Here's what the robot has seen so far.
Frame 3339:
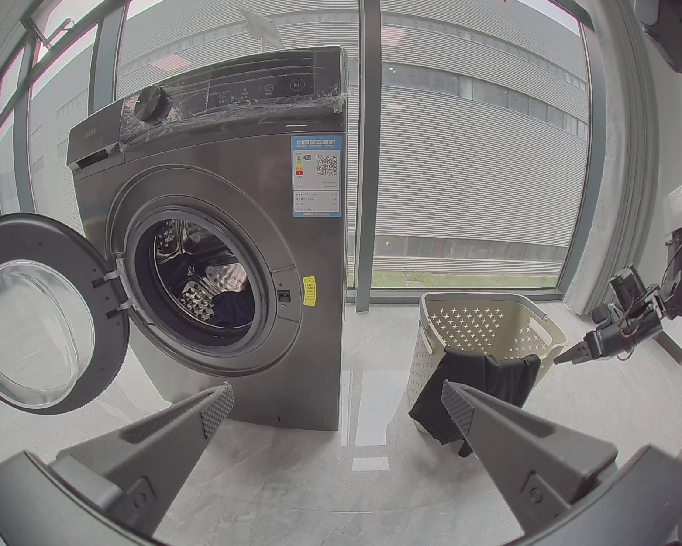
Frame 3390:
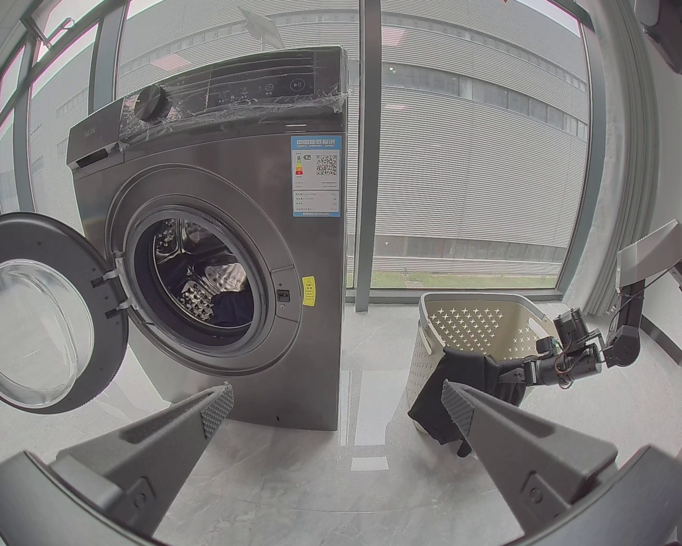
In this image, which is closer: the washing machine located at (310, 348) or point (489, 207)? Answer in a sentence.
The washing machine located at (310, 348) sits closer.
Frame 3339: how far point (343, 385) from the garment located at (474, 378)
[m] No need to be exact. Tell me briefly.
roughly 0.47 metres
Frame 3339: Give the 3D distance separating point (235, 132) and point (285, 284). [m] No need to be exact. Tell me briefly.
Around 0.24 metres.
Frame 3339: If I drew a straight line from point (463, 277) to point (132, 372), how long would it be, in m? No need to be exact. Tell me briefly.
Estimated: 1.71 metres.
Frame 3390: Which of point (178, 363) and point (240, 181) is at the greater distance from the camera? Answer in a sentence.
It would be point (178, 363).
